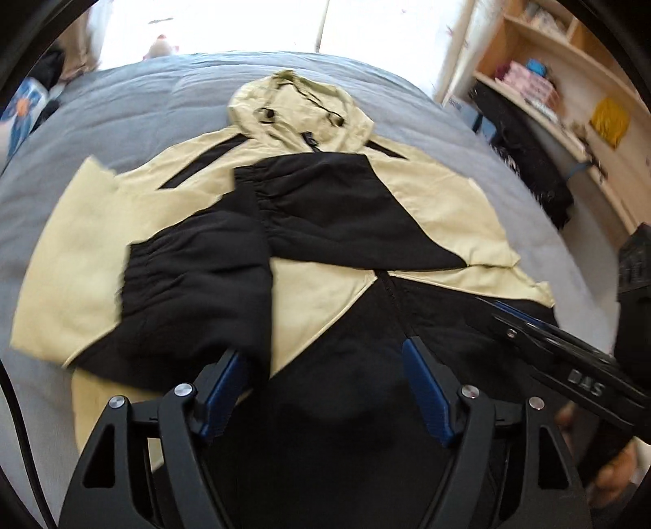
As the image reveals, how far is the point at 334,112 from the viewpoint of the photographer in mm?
371

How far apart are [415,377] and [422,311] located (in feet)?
0.45

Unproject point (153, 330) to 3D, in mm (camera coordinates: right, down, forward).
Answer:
(-101, 32, 121)

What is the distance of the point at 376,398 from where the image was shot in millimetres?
153

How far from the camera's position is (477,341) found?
0.20m

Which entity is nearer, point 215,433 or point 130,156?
point 215,433

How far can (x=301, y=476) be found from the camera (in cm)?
11.7

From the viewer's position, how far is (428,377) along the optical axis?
8.2 cm

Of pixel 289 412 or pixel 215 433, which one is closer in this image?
pixel 215 433

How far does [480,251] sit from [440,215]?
7.7 cm

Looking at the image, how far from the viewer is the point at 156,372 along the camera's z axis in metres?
0.12

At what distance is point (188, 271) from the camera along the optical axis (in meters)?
0.14

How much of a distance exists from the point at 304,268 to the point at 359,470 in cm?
16.5

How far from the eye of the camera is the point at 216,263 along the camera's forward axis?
0.15m

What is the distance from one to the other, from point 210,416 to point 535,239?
25.08 inches

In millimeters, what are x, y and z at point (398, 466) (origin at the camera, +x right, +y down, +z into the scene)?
(51, 130, 129)

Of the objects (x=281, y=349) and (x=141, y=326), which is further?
(x=281, y=349)
